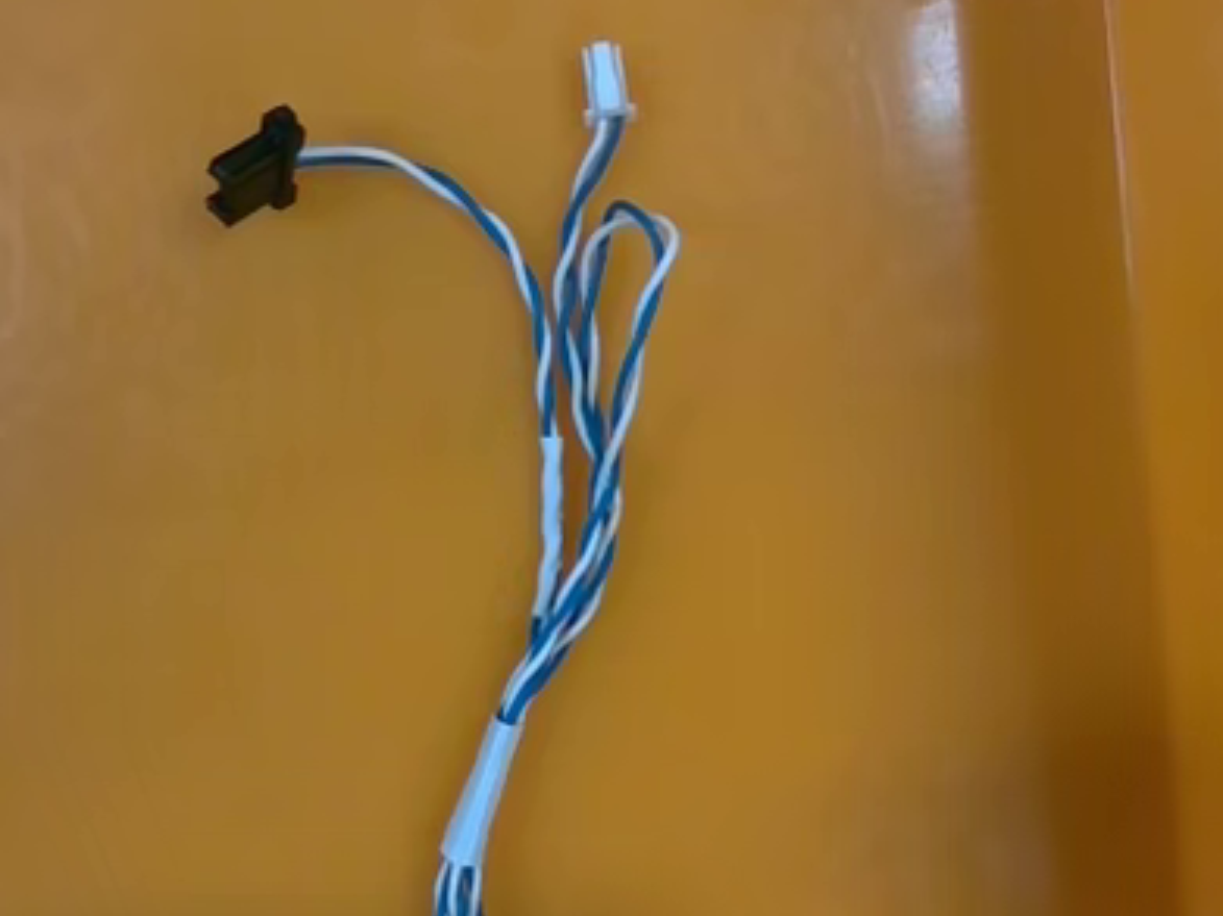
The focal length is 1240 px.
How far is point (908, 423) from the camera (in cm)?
16.0
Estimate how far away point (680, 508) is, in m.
0.159
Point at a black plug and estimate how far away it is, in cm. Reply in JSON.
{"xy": [264, 170], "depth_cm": 13.6}
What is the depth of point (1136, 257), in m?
0.159
